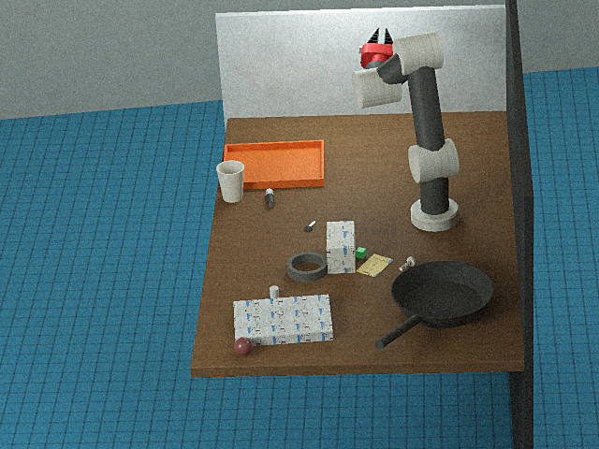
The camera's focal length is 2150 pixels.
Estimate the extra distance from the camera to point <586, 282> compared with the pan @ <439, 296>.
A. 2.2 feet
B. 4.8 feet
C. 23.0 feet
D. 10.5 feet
B
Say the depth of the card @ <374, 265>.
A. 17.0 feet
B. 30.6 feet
A
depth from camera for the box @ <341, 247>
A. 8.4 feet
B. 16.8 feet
B
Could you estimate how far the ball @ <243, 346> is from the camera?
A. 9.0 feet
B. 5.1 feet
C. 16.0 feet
C
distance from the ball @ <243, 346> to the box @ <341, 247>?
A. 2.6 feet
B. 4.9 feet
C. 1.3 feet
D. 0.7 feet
C
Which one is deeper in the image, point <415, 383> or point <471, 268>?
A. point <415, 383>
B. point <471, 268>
A
